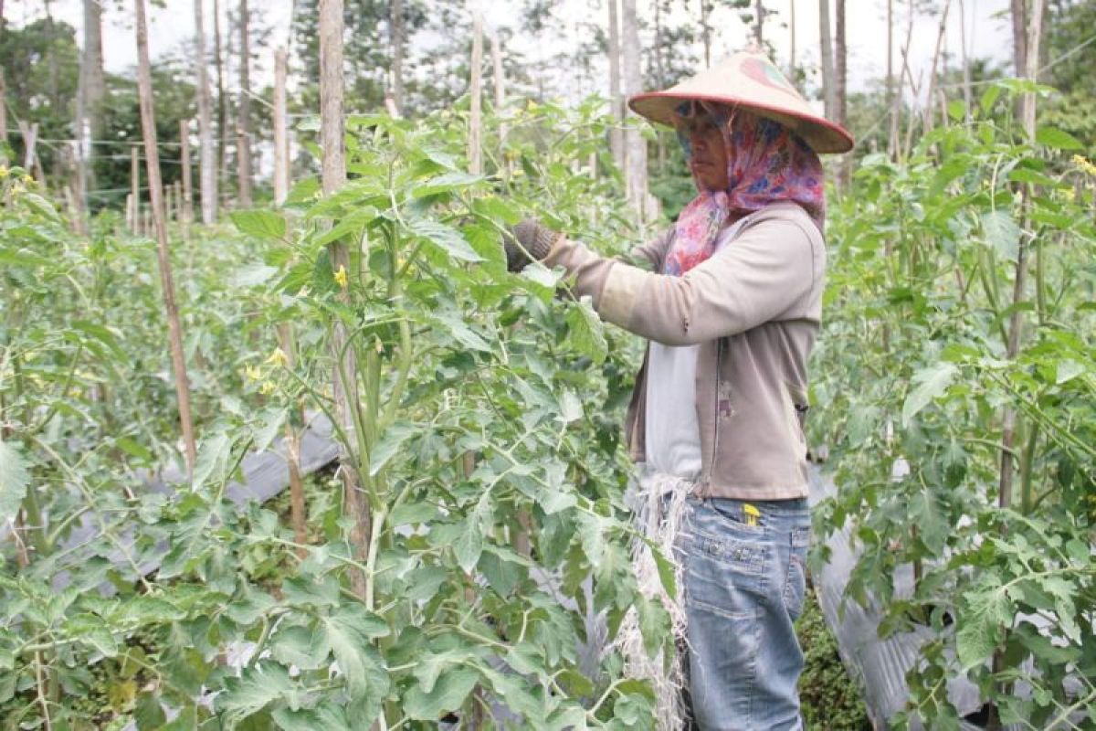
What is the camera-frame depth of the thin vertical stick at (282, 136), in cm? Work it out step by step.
Edges: (279, 48), (282, 204)
Real span parallel to the image plane ≈ 33.4 cm
Apparent span = √((282 - 279)² + (204 - 48)²) = 156 px
Focal length ≈ 960 px
Distance = focal length × real span / apparent span = 960 × 33.4 / 156 = 205.5 cm
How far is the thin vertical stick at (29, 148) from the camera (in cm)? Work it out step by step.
Edges: (28, 123), (28, 172)
Real span parallel to the image plane ≈ 18.6 cm
Apparent span = 172 - 123 = 49 px
Distance = focal length × real span / apparent span = 960 × 18.6 / 49 = 364.4 cm
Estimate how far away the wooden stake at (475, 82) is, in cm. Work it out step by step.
Edges: (477, 10), (474, 174)
Real span parallel to the image plane ≈ 32.6 cm
Apparent span = √((477 - 474)² + (174 - 10)²) = 164 px
Distance = focal length × real span / apparent span = 960 × 32.6 / 164 = 190.8 cm
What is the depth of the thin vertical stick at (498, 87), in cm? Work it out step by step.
Edges: (495, 31), (503, 144)
Real span parallel to the image plane ≈ 34.1 cm
Apparent span = √((503 - 495)² + (144 - 31)²) = 113 px
Distance = focal length × real span / apparent span = 960 × 34.1 / 113 = 289.7 cm
